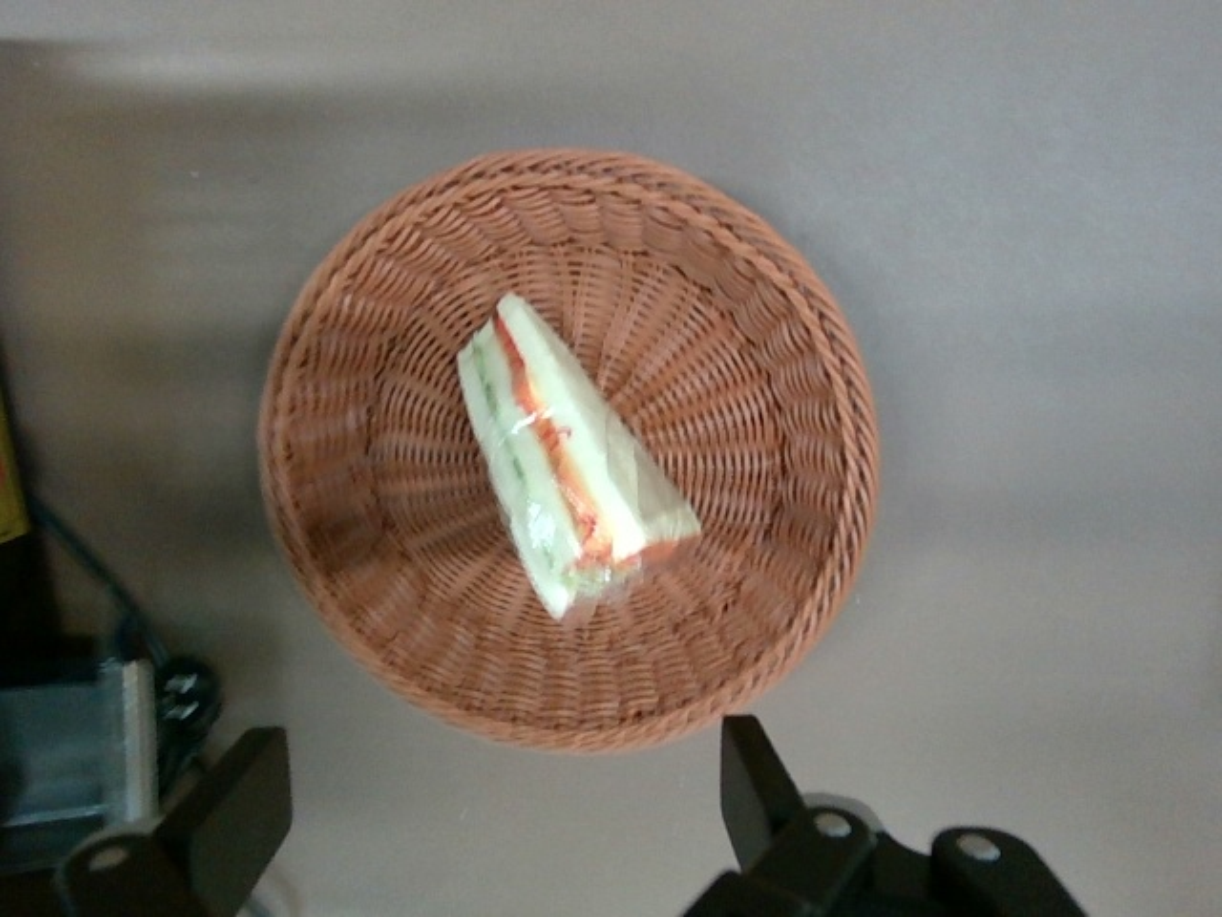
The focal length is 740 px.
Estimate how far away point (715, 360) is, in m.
0.37
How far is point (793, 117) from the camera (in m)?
0.35
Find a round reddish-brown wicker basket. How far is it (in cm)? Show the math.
Location: (344, 287)
Edges: (260, 450), (877, 450)
Span in pixels = 877 - 260 = 617 px
True span ~ 28.9 cm
Distance = focal length * true span / span in pixels = 740 * 28.9 / 617 = 34.7 cm
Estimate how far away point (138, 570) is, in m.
0.44
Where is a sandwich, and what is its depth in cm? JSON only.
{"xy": [566, 459], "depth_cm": 29.3}
